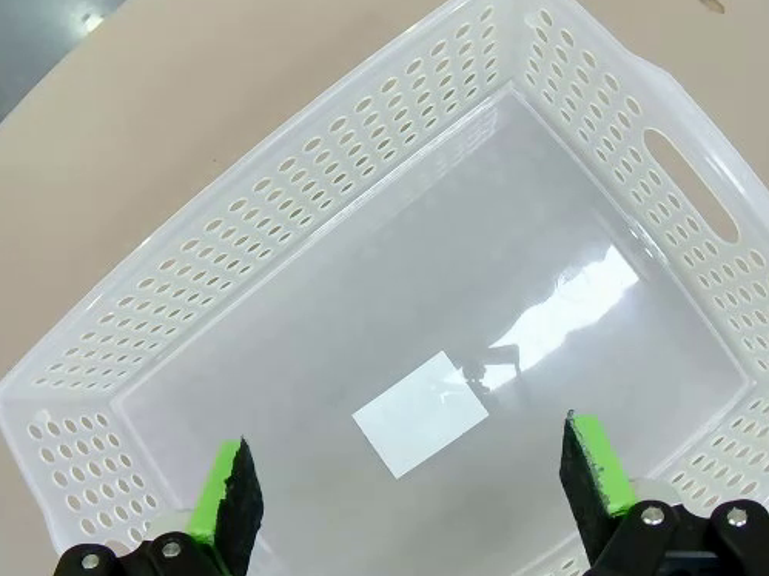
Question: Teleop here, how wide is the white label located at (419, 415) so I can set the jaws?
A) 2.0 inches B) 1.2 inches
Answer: A

